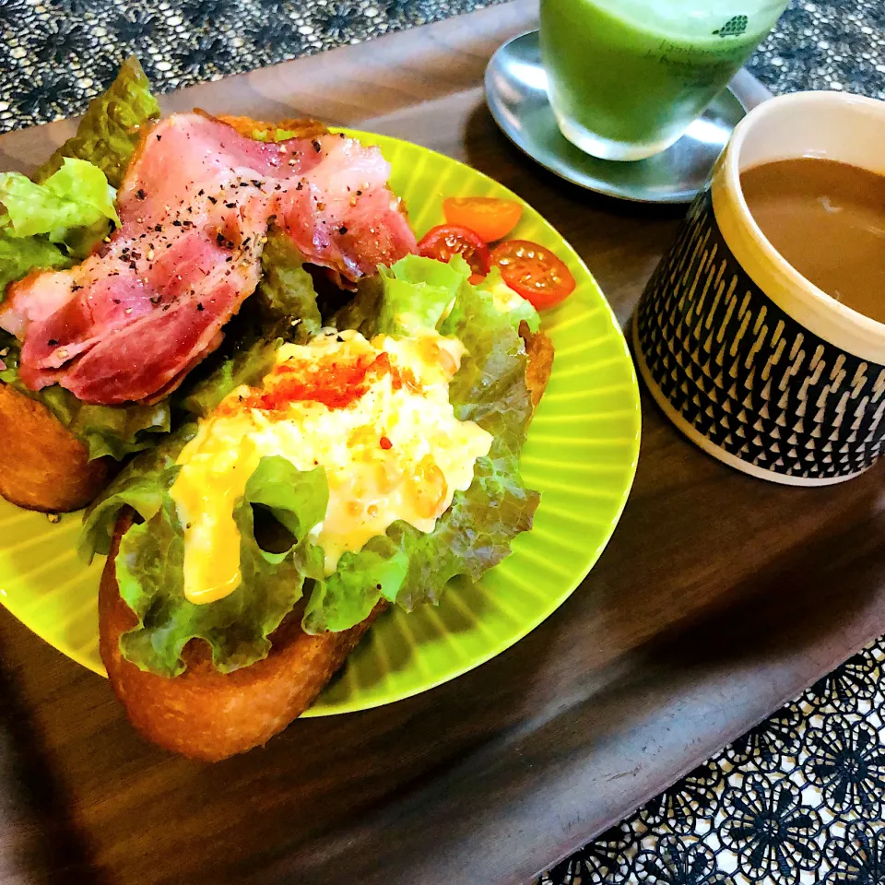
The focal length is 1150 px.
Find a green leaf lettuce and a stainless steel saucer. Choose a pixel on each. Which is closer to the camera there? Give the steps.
Green leaf lettuce: at (304, 503), depth ≈ 27.5 cm
Stainless steel saucer: at (602, 174), depth ≈ 42.5 cm
Depths: 27.5 < 42.5
Closer: green leaf lettuce
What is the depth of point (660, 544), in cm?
34.4
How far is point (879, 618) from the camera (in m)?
0.336
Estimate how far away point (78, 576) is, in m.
0.309
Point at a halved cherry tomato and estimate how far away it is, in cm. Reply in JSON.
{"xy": [533, 272], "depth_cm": 36.7}
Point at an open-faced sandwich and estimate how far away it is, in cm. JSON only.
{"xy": [316, 507], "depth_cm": 27.7}
